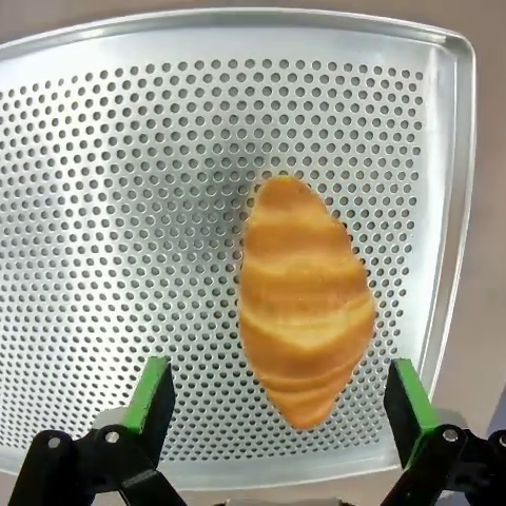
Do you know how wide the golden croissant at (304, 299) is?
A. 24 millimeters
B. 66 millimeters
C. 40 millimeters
B.
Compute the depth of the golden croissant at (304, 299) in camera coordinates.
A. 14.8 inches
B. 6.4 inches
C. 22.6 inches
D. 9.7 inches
B.
